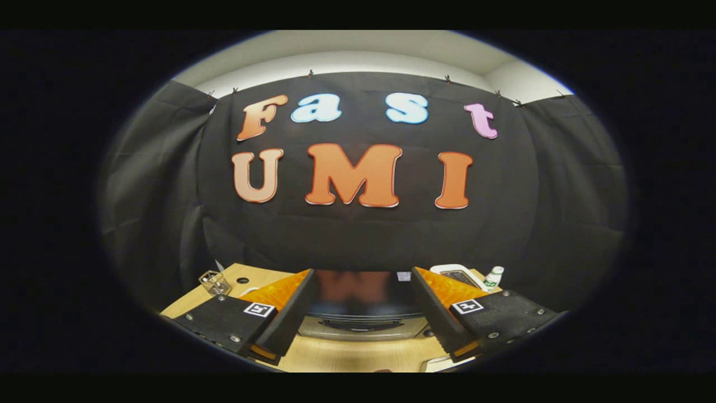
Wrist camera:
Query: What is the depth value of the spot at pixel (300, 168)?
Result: 78.1 cm.
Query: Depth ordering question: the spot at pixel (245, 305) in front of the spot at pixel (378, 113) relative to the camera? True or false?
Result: True.
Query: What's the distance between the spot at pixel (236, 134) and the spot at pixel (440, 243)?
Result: 126.7 cm.
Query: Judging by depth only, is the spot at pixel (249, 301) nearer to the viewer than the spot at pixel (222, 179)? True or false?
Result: True.
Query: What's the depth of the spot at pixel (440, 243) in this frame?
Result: 81.3 cm.
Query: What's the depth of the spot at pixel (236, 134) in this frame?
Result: 75.8 cm.
